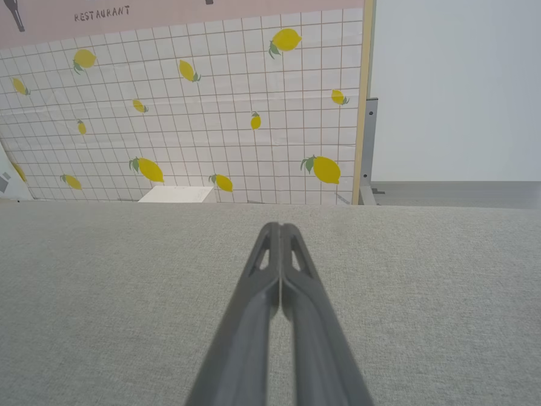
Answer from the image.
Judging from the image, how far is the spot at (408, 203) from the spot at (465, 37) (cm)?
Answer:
53.8
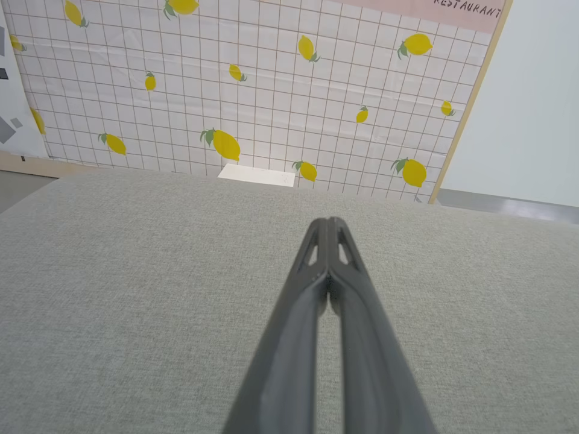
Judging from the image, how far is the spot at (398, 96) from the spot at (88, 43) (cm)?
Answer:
82.4
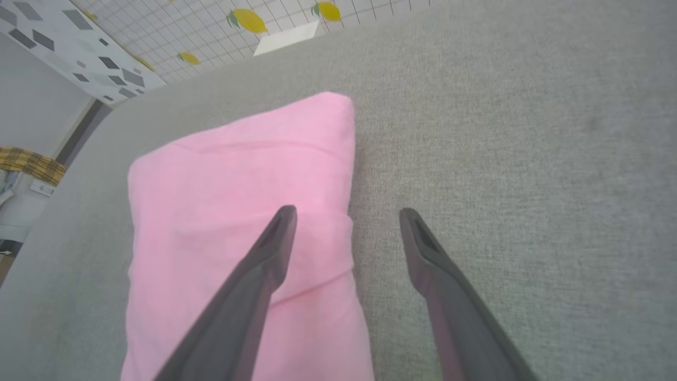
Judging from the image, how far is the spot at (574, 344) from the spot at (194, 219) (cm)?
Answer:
18.9
